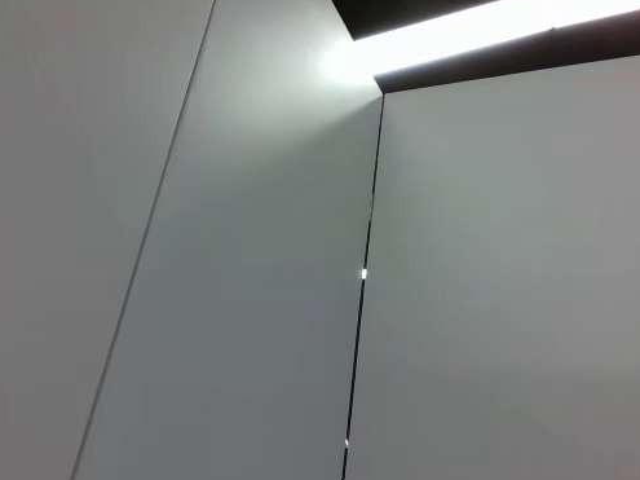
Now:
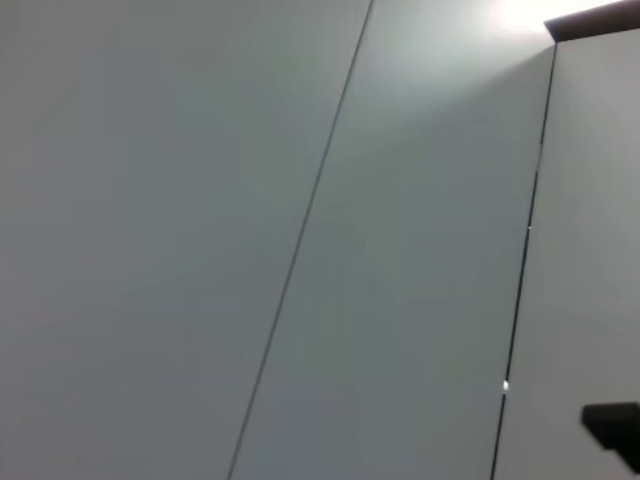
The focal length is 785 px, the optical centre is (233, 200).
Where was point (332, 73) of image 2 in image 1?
[162, 114]
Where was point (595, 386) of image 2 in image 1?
[432, 441]
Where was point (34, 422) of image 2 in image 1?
out of view
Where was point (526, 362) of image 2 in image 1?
[365, 419]
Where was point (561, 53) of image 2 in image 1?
[388, 104]
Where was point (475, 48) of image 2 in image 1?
[309, 95]
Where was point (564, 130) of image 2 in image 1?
[394, 179]
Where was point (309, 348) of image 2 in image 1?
[134, 427]
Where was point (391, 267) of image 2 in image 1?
[226, 326]
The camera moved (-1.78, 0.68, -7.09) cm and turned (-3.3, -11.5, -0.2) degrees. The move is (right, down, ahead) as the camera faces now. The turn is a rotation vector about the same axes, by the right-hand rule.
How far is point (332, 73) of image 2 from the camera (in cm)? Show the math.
In image 1: (162, 114)
Lens distortion: small
With the camera's turn undone = (162, 114) rotated by (3.3, 11.5, 0.2) degrees = (321, 68)
Disparity in x = 321 - 332 = -11 px
Pixels from centre = 321 - 233 = 88 px
Depth = (focal length * move right - pixels from centre * move ahead) / disparity = (785 * (-1.78) - 88 * (-7.09)) / (-11) = (-1397.3 - (-623.92)) / (-11) = -773.38 / (-11) = 70.3 cm
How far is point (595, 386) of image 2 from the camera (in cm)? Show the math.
In image 1: (432, 441)
Lens distortion: small
With the camera's turn undone = (432, 441) rotated by (3.3, 11.5, 0.2) degrees = (605, 409)
Disparity in y = 409 - 386 = 23 px
Pixels from centre = 409 - 200 = 209 px
Depth = (focal length * move down - pixels from centre * move ahead) / disparity = (785 * 0.68 - 209 * (-7.09)) / 23 = (533.8 - (-1481.81)) / 23 = 2015.61 / 23 = 87.6 cm
